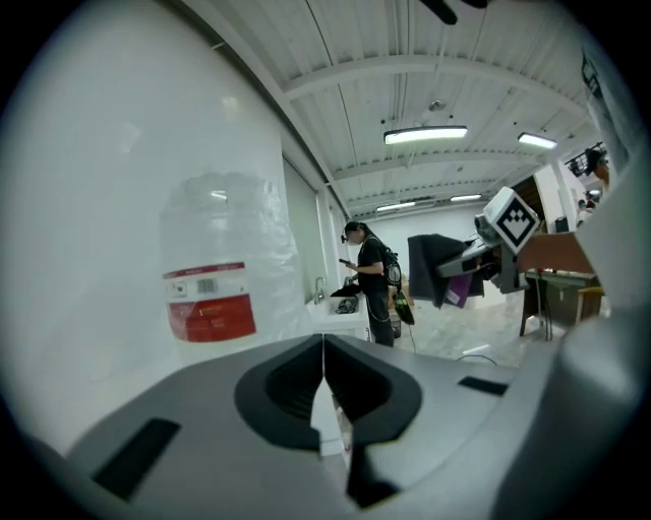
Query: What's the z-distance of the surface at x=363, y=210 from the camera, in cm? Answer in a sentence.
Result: The distance from the camera to the surface at x=363, y=210 is 481.5 centimeters.
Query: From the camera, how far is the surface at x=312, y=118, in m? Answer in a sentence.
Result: The surface at x=312, y=118 is at a depth of 1.426 meters.
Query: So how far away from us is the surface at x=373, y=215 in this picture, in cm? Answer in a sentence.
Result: The distance between the lens and the surface at x=373, y=215 is 488.9 centimeters.
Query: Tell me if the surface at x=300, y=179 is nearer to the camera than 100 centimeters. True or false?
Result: false
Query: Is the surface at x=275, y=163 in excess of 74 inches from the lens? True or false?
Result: false
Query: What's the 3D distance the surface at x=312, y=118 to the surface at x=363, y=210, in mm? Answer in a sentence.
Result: Between the surface at x=312, y=118 and the surface at x=363, y=210, the distance is 3667 millimeters.
